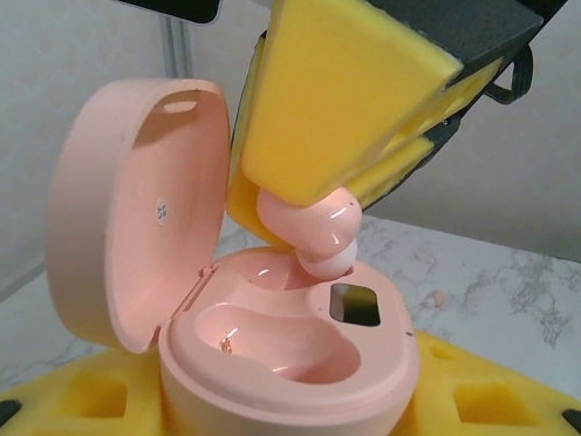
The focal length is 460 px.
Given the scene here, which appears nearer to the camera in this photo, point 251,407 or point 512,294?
point 251,407

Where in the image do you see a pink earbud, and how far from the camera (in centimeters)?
(313, 229), 8.3 centimeters

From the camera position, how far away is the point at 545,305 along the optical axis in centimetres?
55.1

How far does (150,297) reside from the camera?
0.08 meters

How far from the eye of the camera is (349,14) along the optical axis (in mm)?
76

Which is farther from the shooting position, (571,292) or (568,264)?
(568,264)

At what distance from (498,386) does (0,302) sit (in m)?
0.61

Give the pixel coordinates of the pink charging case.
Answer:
(288,399)

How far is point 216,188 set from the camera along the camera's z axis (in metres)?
0.10

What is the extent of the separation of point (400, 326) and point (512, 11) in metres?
0.07

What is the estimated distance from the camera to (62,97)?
59.8 centimetres

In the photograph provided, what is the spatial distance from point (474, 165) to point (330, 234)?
66.7 cm

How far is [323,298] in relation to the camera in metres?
0.08

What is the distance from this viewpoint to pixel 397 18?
7.8 centimetres

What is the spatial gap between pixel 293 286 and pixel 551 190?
0.69m

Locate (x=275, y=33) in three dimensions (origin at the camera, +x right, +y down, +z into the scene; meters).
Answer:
(-0.003, -0.032, 0.078)

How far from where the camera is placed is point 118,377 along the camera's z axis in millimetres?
66

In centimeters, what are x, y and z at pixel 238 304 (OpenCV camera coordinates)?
(-0.9, 1.4, 7.5)

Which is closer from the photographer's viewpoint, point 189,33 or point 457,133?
point 457,133
